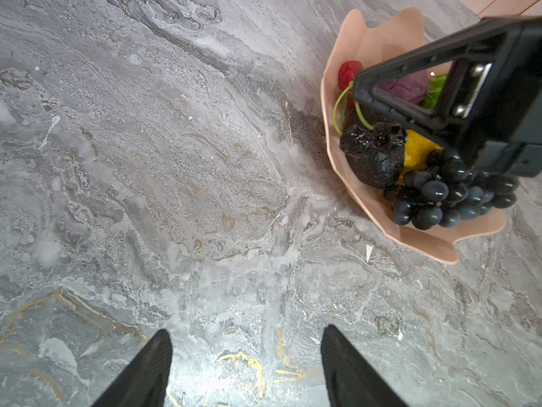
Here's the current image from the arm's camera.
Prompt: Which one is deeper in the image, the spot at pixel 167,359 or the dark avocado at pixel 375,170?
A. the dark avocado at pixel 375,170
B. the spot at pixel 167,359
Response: A

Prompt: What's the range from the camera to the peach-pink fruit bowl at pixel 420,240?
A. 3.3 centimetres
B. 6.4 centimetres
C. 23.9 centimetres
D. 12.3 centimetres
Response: C

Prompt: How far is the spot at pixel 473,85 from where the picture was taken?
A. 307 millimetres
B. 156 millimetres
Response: B

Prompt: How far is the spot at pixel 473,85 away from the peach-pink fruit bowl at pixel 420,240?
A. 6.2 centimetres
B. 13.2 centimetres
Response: B

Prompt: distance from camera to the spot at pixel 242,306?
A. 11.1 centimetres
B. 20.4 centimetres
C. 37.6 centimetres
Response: B

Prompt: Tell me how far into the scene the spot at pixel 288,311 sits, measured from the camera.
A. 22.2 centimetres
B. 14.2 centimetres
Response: A

